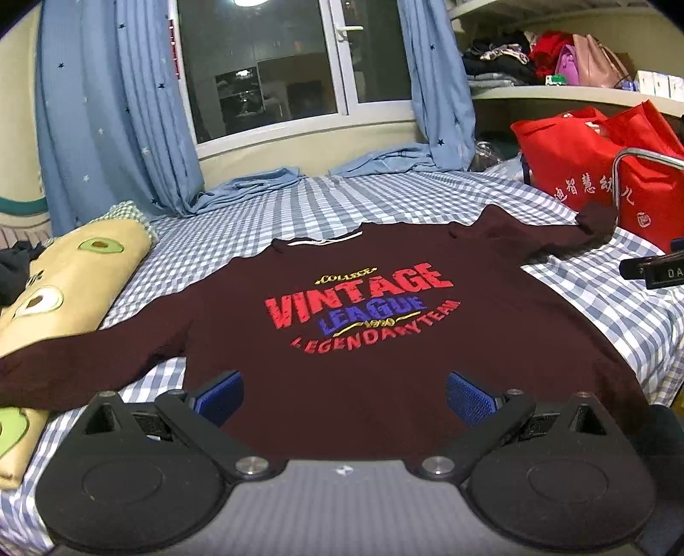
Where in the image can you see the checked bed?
(256, 205)

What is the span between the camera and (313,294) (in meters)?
0.502

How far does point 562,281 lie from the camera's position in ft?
1.394

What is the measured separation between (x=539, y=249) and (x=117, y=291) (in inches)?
36.57

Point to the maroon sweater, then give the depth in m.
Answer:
(342, 342), 0.384 m

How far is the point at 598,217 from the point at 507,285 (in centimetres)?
41.0

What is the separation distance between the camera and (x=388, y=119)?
1439 mm

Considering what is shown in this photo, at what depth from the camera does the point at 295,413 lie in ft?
0.959

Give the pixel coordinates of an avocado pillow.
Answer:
(64, 291)

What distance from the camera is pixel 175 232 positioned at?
107.8 centimetres

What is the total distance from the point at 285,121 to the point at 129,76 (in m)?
0.851

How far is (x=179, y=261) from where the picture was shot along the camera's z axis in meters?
0.774

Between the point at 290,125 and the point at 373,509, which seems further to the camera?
the point at 290,125

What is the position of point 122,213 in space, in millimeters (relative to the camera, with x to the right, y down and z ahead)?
(-759, -285, 851)

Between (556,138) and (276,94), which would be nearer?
(556,138)

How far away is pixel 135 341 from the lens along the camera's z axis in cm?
42.3

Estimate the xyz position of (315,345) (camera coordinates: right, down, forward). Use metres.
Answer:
(-0.038, 0.060, 0.389)

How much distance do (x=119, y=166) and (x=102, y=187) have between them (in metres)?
0.162

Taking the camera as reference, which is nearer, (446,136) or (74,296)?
(74,296)

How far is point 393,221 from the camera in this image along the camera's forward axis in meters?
0.757
